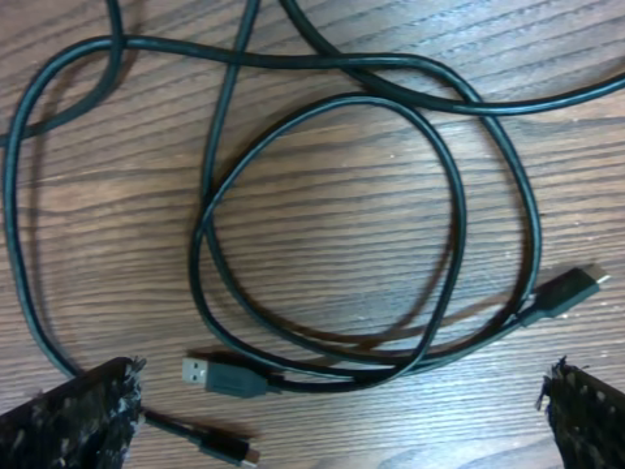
which nearer the spot at pixel 402,424 or the spot at pixel 285,211 - The spot at pixel 285,211.
the spot at pixel 123,334 to the spot at pixel 285,211 straight line - 100 mm.
the spot at pixel 48,39 depth value - 167 mm.
the spot at pixel 378,392 depth from viewpoint - 203 mm.
